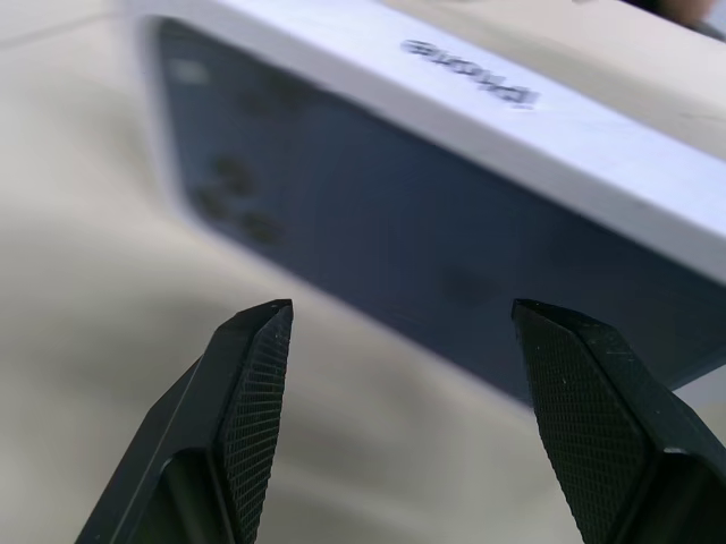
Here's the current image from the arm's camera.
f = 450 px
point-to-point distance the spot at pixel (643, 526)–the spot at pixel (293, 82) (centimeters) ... 10
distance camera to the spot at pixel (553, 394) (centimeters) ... 8
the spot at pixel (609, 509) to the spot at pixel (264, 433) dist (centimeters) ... 6
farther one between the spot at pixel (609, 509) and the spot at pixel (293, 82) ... spot at pixel (293, 82)
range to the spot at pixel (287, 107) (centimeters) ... 10
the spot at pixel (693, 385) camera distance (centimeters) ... 10
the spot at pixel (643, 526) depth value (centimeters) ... 6
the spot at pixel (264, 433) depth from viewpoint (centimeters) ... 8
